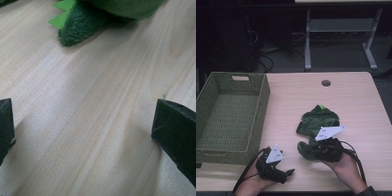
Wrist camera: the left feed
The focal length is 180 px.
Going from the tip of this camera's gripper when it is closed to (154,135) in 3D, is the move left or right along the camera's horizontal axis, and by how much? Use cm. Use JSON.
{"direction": "right", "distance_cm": 4.0}

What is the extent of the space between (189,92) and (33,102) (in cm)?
10.3

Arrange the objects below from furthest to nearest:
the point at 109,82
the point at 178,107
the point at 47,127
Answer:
the point at 109,82 → the point at 47,127 → the point at 178,107

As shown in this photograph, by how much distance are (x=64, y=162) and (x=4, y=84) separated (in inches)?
2.52

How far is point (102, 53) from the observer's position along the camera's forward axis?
0.135 m

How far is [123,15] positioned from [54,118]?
8.7 centimetres

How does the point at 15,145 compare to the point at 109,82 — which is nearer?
the point at 15,145

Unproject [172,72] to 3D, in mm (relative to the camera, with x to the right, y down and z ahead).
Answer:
(51, -17, 135)

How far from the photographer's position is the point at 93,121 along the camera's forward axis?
10.8 centimetres

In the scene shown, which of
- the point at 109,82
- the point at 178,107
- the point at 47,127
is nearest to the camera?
the point at 178,107

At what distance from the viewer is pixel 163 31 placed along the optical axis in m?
0.155

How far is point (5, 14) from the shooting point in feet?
0.465

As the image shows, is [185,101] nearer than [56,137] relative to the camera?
No

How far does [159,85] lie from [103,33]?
0.059m

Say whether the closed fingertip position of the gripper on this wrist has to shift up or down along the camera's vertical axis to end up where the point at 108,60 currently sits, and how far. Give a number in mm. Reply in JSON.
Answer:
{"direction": "up", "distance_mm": 35}

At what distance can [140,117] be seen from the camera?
0.375 ft

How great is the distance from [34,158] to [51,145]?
0.011 metres

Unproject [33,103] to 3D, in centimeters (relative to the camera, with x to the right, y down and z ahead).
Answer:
(-4.1, 0.4, 10.7)

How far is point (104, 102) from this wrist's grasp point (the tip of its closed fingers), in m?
0.015

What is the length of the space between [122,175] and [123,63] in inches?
2.97

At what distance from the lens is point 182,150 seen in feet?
0.241

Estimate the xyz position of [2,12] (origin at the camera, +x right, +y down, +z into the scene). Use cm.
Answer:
(-8.3, -7.5, 14.2)

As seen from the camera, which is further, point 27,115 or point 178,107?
point 27,115

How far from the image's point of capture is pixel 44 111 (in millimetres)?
106

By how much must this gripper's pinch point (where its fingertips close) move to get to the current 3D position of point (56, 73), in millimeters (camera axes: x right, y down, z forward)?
(-19, -24, 7)

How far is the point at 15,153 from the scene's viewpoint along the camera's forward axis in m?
0.092

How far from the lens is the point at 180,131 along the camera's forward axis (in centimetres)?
7.4
